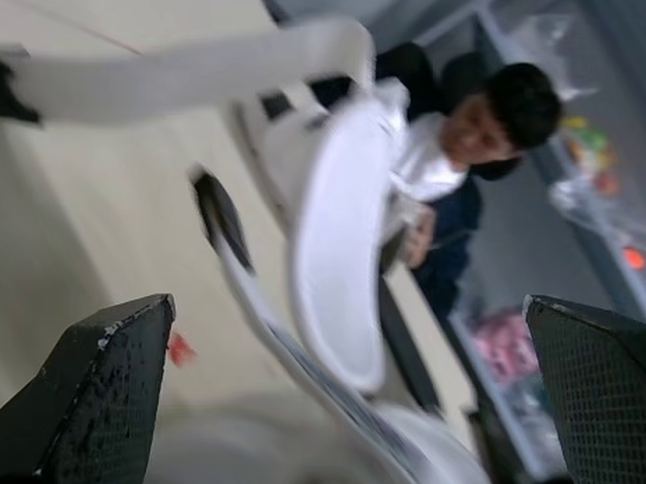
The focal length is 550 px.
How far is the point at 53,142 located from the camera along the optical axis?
0.568ft

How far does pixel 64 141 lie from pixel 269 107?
0.203 m

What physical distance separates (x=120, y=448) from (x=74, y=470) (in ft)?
0.043

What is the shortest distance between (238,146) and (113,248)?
0.600 feet

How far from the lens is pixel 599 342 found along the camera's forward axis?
0.080 metres

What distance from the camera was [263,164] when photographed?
0.353 metres

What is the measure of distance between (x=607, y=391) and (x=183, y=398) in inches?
4.88

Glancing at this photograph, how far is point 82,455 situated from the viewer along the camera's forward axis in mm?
61

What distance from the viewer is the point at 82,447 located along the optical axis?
6.1 cm

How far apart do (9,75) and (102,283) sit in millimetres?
71

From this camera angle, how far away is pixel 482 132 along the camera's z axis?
121.5 cm

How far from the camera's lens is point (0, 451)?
56mm

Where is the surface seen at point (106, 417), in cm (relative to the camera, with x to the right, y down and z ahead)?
(-2.7, 2.2, 6.8)

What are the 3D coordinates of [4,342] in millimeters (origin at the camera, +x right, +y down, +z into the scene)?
(-72, 23, 120)

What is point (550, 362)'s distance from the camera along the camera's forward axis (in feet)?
0.316

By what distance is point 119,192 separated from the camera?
0.190 m

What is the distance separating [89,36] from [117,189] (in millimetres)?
89

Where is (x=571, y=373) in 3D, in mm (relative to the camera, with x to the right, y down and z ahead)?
(40, 21, 88)
